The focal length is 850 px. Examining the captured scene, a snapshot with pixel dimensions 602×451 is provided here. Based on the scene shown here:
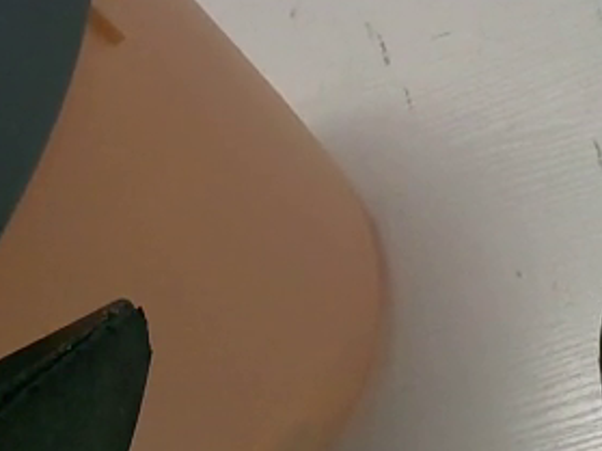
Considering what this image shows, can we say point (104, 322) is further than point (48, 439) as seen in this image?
Yes

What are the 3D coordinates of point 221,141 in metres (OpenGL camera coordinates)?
(-0.023, 0.025, -0.261)

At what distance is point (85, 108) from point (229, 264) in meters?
0.080

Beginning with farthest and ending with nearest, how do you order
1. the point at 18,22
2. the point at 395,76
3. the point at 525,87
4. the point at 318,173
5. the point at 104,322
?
the point at 395,76, the point at 525,87, the point at 318,173, the point at 18,22, the point at 104,322

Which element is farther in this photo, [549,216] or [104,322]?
[549,216]

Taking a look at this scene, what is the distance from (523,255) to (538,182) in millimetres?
36

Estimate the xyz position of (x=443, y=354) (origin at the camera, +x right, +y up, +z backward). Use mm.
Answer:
(62, -56, -364)

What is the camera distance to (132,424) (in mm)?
147

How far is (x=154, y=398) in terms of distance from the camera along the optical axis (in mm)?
256

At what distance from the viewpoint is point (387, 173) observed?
414 millimetres

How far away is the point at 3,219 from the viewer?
180 millimetres

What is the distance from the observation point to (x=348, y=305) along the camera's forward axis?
0.349 meters

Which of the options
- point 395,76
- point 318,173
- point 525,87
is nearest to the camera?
point 318,173

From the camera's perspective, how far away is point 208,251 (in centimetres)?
25.6

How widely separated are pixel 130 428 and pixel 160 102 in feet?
0.353

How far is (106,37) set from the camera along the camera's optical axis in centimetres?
21.0

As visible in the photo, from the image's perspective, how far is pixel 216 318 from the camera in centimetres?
26.7

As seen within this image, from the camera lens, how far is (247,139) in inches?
10.97

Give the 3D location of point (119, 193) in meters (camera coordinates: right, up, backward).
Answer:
(-0.045, 0.008, -0.219)

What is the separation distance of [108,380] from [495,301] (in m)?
0.253

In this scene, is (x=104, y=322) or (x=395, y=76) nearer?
(x=104, y=322)

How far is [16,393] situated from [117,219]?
11.7 centimetres

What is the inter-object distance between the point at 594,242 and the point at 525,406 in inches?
3.00
